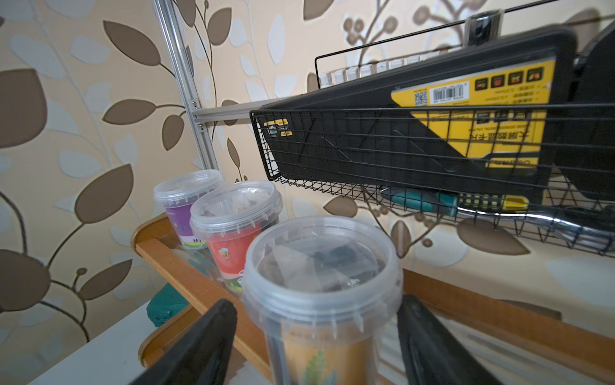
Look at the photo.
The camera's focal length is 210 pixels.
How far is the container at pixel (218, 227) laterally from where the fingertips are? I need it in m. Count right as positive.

-0.064

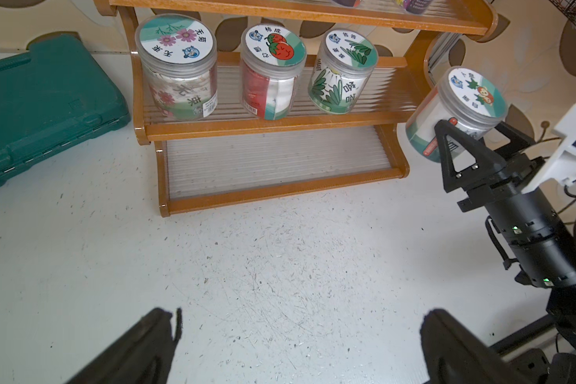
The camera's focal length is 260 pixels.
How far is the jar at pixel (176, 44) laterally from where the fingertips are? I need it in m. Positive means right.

-0.135

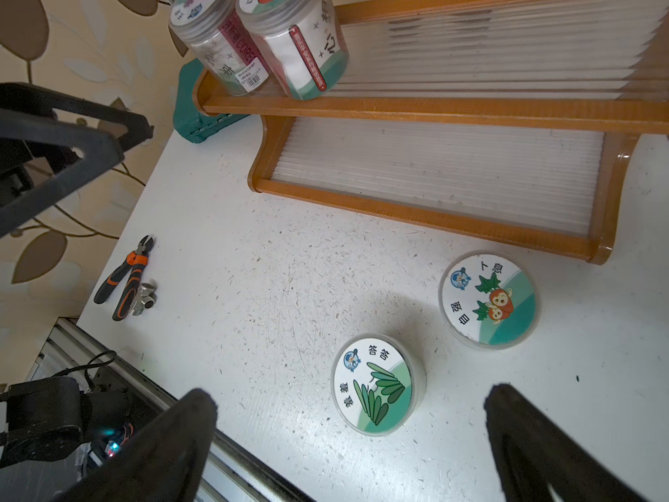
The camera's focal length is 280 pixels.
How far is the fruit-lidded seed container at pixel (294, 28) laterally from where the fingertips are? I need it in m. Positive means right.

-0.046

